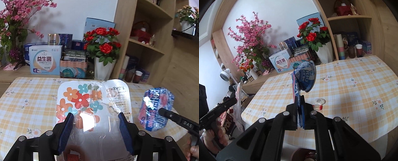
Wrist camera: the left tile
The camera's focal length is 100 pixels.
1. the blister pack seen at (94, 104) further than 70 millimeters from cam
Yes.
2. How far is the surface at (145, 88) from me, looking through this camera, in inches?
31.7 inches.
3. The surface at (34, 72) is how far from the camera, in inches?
27.5 inches.
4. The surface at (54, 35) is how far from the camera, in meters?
0.699 meters.
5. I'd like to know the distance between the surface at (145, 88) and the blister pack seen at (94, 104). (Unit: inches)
31.2 inches.
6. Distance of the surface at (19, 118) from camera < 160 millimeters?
No.
